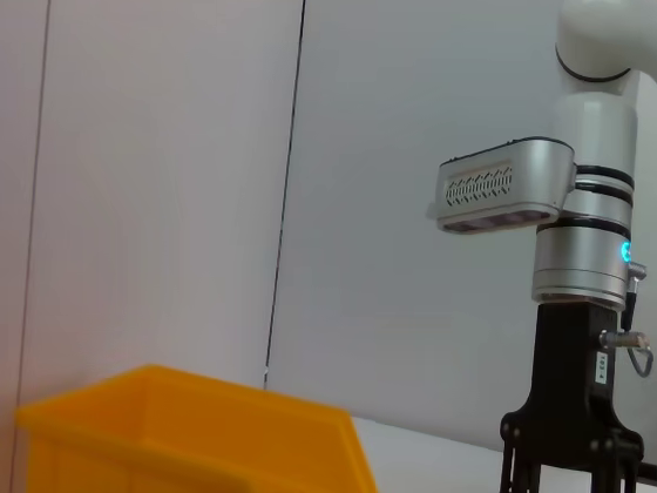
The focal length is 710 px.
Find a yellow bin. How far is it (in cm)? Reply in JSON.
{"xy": [155, 429], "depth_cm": 58.5}
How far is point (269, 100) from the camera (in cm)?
83.1
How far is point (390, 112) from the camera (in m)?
0.86
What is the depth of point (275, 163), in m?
0.86
